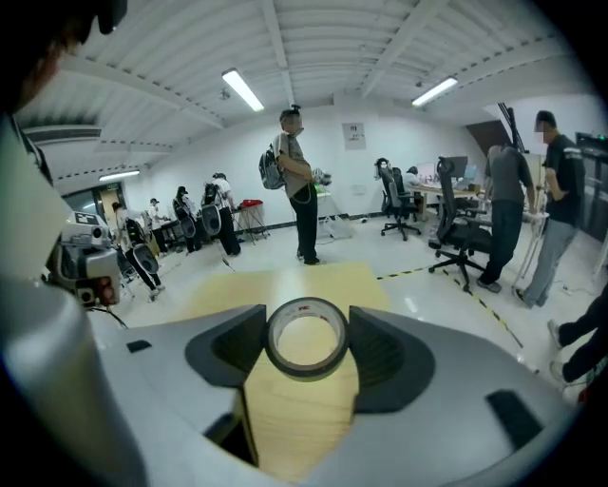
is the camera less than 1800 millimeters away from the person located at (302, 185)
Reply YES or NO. YES
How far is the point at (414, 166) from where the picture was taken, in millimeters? Somewhere near 2324 millimeters.
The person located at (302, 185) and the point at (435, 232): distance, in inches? Somewhere around 67.7 inches.
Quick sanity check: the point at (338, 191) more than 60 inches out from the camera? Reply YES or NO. YES
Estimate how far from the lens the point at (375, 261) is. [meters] The point at (375, 261) sits about 1.596 meters away.
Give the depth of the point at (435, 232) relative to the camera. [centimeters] Its depth is about 144.9 centimeters.
